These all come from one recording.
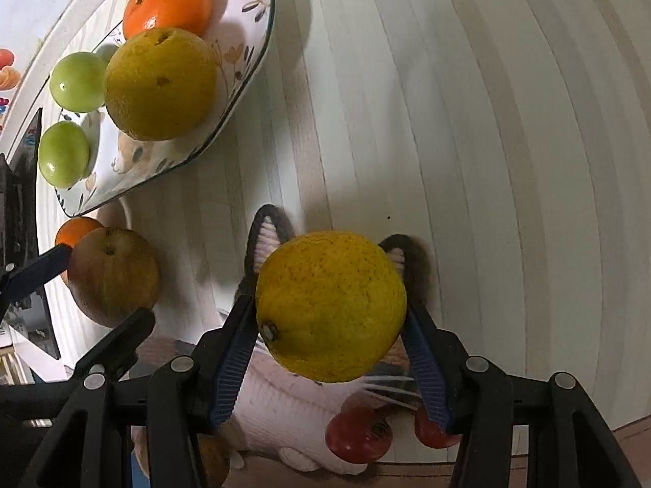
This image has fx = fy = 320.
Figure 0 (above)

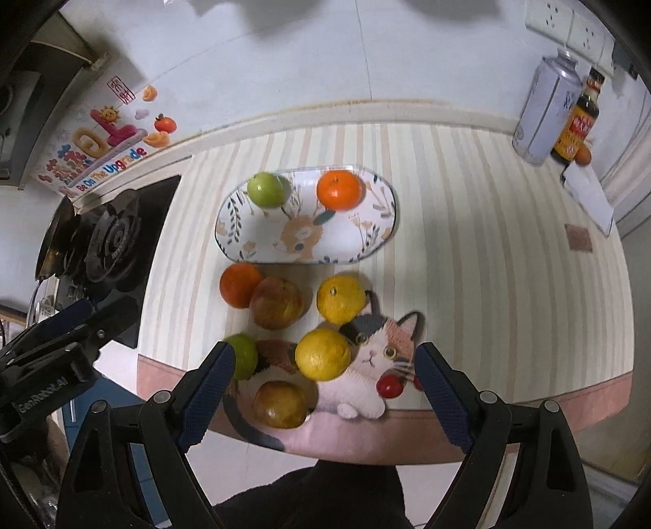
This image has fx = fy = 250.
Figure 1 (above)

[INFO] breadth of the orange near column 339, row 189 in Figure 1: 0.07 m.
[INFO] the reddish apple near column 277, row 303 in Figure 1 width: 0.07 m.
